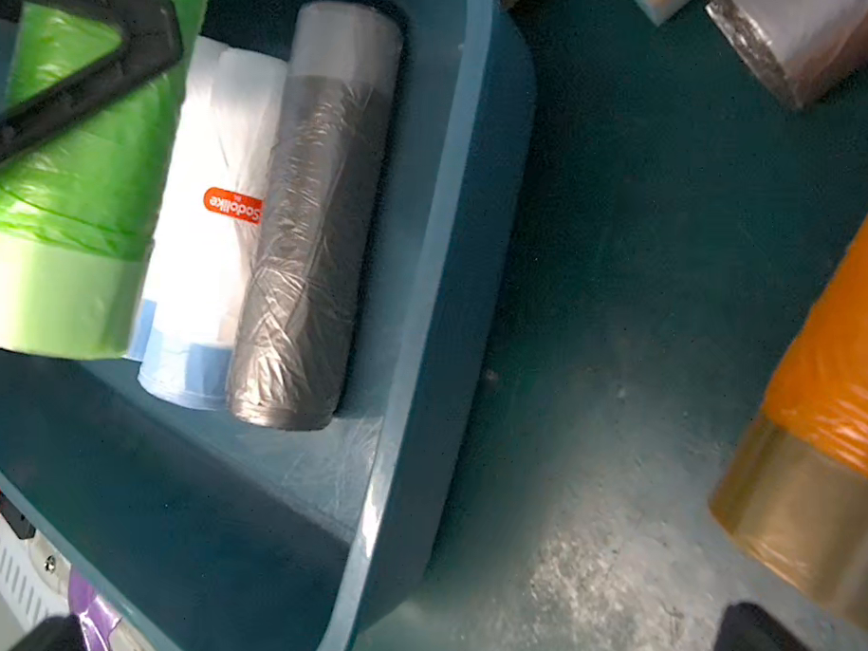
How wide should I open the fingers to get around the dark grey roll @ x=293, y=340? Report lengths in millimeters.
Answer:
Roughly 42 millimeters
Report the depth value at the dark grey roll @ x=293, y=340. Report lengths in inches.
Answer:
Roughly 9.5 inches
